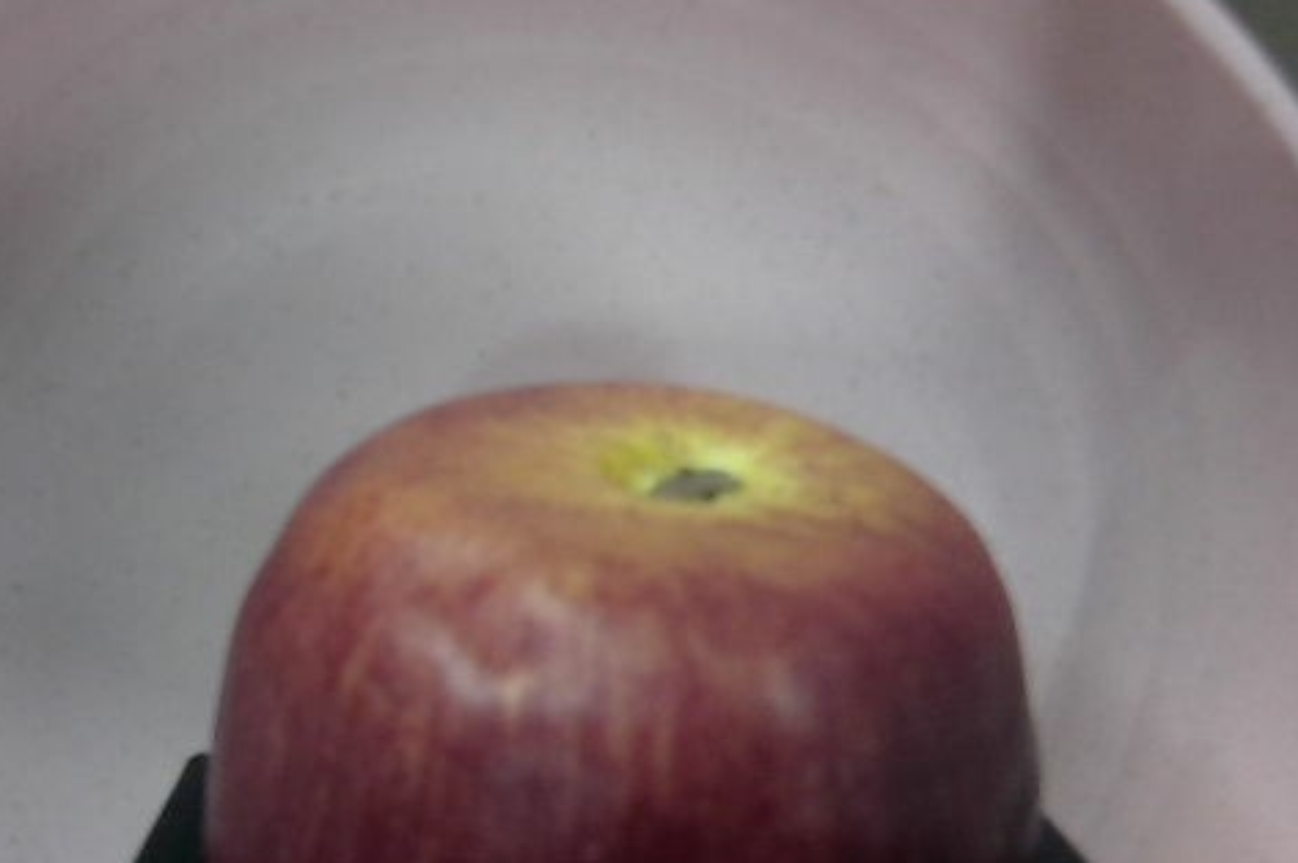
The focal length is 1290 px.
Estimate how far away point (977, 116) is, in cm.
13.5
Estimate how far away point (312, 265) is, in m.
0.15
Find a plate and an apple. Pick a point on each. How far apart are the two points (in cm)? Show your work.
Plate: pixel (207, 155), depth ≈ 14.7 cm
Apple: pixel (622, 820), depth ≈ 9.4 cm
Offset across the image ≈ 7.5 cm
Depth offset = 14.7 − 9.4 = 5.3 cm
Distance = √(offset across the image² + depth offset²) = √(7.5² + 5.3²) = 9.2 cm
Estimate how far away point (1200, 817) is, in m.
0.16
